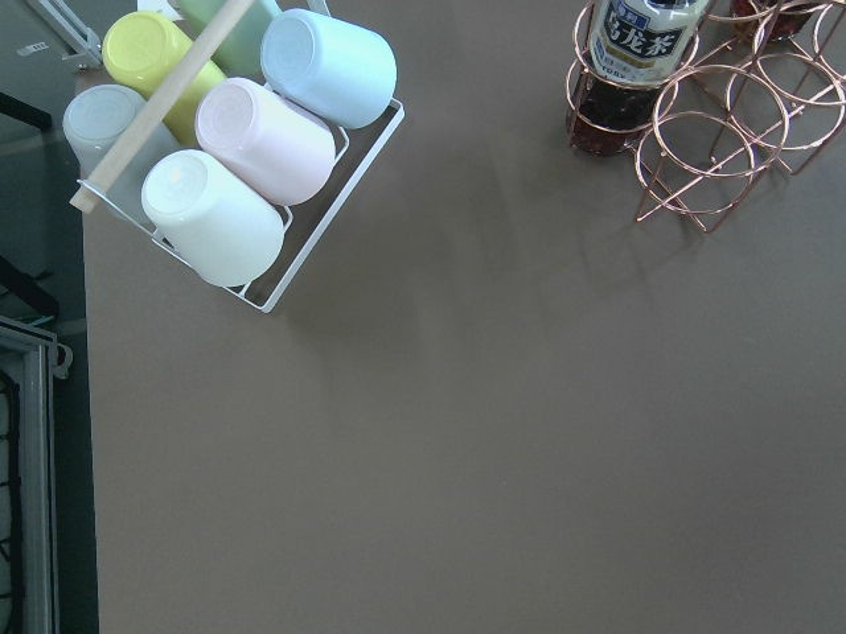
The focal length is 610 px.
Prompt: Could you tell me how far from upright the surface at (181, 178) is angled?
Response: 89°

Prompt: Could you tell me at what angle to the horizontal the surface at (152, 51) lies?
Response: 9°

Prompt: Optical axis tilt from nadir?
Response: 16°

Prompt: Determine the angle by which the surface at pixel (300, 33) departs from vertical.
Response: 64°

